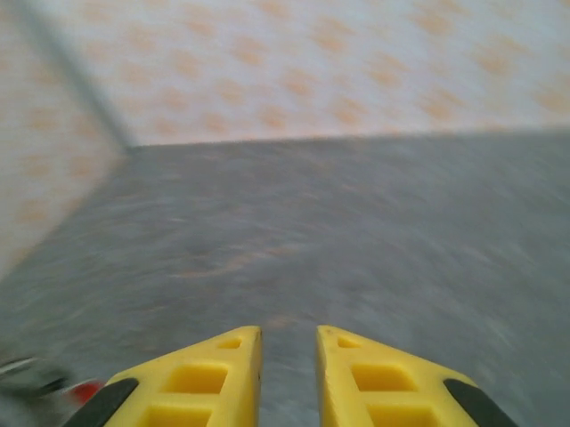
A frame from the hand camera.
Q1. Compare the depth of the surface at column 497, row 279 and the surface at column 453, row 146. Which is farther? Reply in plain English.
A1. Of the surface at column 497, row 279 and the surface at column 453, row 146, the more distant from the viewpoint is the surface at column 453, row 146.

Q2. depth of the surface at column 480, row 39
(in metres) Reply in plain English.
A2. The distance between the lens and the surface at column 480, row 39 is 0.433 meters.

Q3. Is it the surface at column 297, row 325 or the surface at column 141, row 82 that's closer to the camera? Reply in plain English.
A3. Between the surface at column 297, row 325 and the surface at column 141, row 82, the one more in the foreground is the surface at column 297, row 325.

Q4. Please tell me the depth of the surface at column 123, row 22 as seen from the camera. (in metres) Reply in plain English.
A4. Measured from the camera, the surface at column 123, row 22 is 0.626 meters away.

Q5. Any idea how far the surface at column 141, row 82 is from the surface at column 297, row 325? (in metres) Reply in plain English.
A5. Measured in 3D, the distance from the surface at column 141, row 82 to the surface at column 297, row 325 is 0.606 meters.

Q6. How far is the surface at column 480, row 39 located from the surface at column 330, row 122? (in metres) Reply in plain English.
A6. distance from the surface at column 480, row 39 to the surface at column 330, row 122 is roughly 0.245 meters

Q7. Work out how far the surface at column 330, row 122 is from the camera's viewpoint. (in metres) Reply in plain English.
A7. The camera depth at the surface at column 330, row 122 is 0.600 meters.

